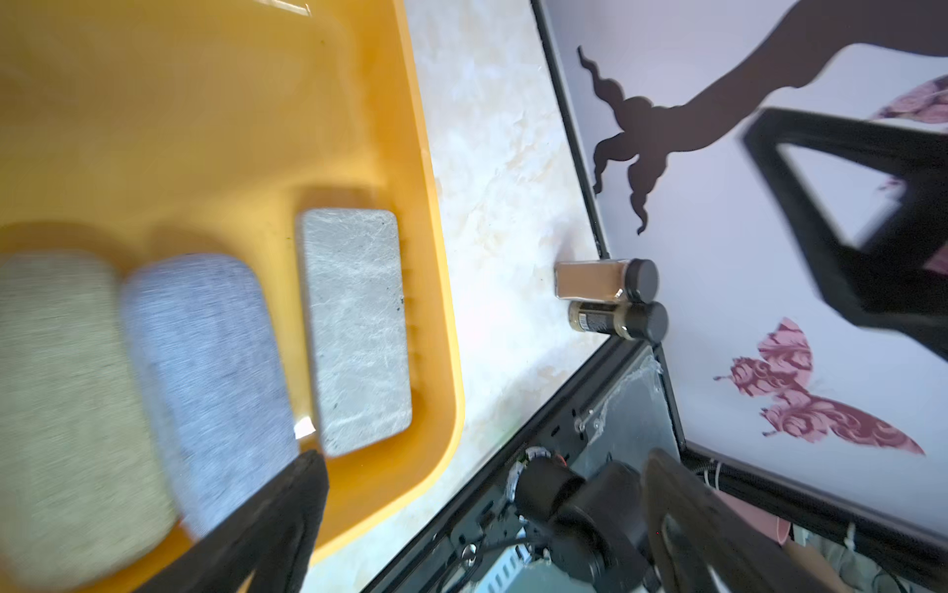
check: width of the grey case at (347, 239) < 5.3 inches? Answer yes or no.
Yes
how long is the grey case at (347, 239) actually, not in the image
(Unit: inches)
6.5 inches
